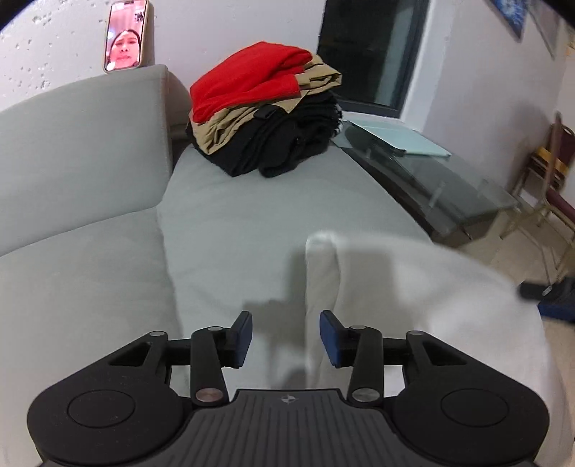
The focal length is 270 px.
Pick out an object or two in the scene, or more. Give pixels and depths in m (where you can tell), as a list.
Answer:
- white cloth (413, 287)
- chair (553, 169)
- phone (126, 36)
- glass table (431, 172)
- sofa (90, 268): 0.283 m

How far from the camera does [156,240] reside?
1.115 ft

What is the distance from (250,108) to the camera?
0.319 m

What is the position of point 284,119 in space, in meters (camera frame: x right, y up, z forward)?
(-0.007, 0.174, 0.313)

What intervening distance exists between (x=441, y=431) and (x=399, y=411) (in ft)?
0.039

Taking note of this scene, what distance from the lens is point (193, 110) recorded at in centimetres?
33.0

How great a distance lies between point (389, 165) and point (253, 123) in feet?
1.101

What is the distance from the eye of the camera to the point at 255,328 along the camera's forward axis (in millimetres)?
220

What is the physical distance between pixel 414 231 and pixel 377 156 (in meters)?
0.340

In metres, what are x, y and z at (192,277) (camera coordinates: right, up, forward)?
(-0.107, -0.025, 0.280)

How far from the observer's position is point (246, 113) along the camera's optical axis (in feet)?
1.052

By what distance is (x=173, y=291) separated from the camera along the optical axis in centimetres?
28.8

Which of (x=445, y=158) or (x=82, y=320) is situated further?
(x=445, y=158)

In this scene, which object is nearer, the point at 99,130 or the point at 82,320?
the point at 82,320

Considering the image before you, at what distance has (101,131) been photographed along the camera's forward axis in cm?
31.3

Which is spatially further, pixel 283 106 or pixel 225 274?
pixel 283 106

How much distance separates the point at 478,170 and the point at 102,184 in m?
0.940

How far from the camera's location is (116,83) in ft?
0.973
